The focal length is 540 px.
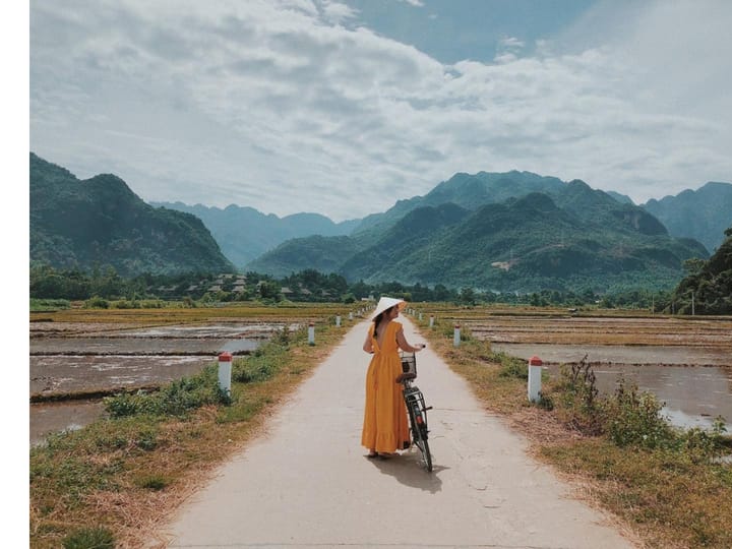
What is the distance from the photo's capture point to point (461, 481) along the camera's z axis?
15.1 feet

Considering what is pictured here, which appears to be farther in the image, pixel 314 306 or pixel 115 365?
pixel 314 306

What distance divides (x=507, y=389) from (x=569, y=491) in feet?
15.3

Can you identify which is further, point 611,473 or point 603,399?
point 603,399

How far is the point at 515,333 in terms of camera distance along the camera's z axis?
94.8 feet

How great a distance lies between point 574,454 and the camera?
17.5 feet

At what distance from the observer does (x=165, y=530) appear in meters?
3.72

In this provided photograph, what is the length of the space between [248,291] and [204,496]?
77.9m

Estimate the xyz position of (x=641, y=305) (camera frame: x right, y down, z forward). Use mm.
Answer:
(39693, 4500, 75540)

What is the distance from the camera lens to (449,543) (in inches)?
133

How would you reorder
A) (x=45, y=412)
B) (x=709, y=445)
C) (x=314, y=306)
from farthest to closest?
(x=314, y=306), (x=45, y=412), (x=709, y=445)

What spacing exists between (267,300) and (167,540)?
6984cm

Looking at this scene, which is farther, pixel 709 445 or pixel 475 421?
pixel 475 421

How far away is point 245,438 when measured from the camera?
242 inches

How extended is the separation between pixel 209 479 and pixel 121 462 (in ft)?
3.15

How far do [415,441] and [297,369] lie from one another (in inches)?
271

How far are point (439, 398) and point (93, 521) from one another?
18.8 ft

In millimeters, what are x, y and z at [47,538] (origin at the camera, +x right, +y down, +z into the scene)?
(-2036, 1691, 3561)

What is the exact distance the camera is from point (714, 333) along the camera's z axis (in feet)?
99.7

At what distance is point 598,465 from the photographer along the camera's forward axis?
497 cm

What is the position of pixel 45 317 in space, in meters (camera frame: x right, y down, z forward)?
(-22.42, 3.04, 38.99)

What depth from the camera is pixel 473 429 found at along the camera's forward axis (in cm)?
656

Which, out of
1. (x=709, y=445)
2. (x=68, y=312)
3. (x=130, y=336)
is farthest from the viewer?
(x=68, y=312)
